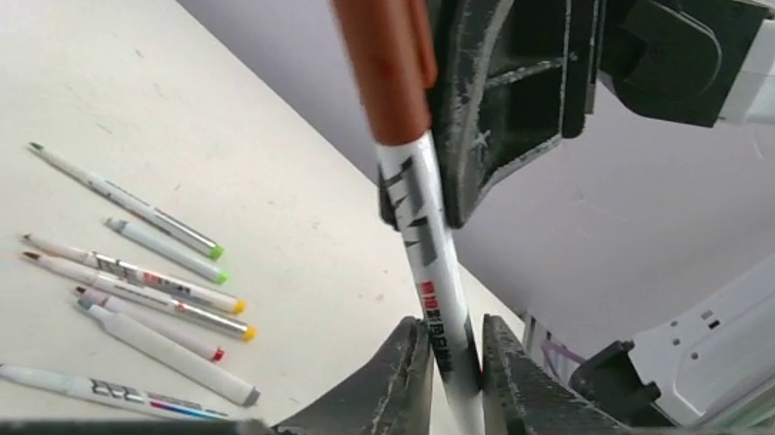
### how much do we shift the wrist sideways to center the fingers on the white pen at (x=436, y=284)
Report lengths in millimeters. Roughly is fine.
4 mm to the left

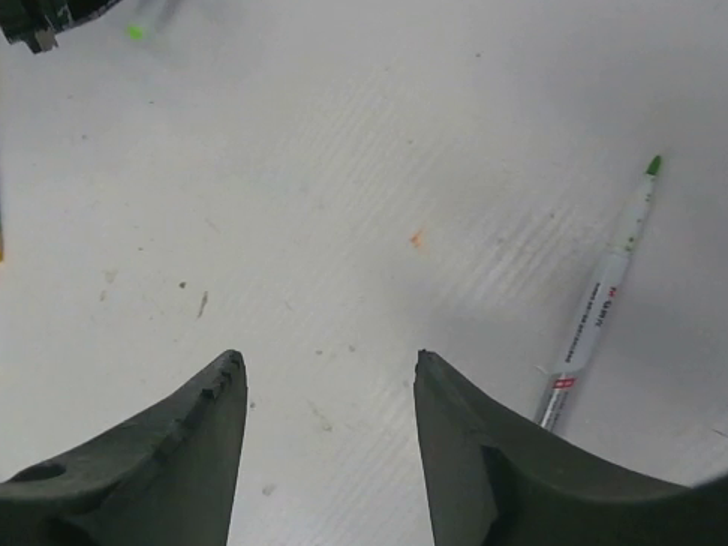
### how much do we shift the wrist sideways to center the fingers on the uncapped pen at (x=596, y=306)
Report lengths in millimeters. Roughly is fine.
97 mm to the right

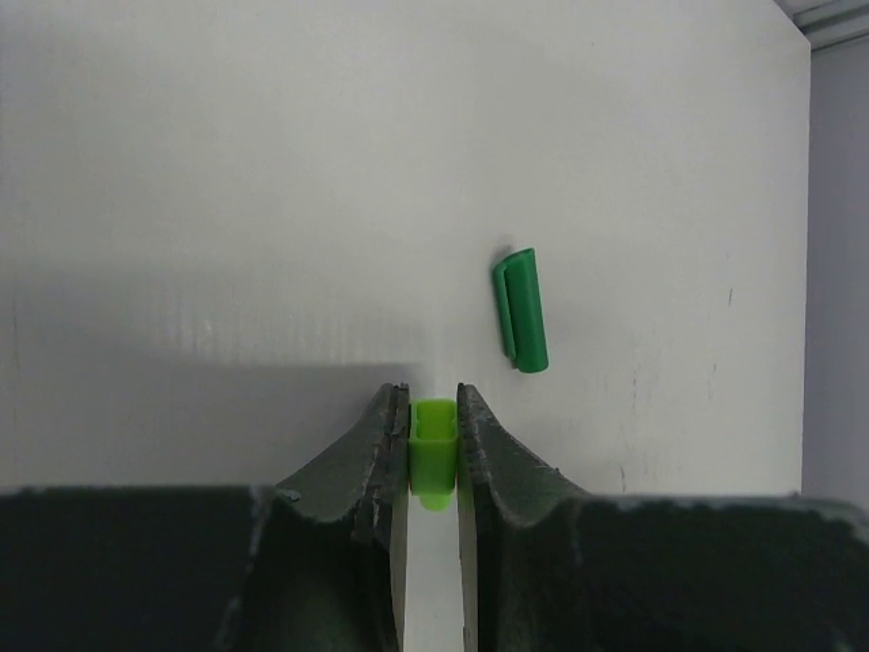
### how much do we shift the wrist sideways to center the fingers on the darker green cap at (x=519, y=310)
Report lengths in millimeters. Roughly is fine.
27 mm to the right

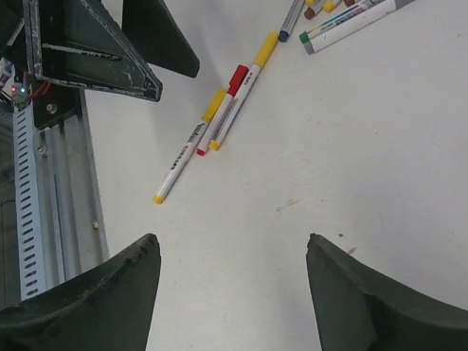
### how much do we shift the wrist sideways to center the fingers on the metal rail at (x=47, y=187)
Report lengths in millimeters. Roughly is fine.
233 mm to the left

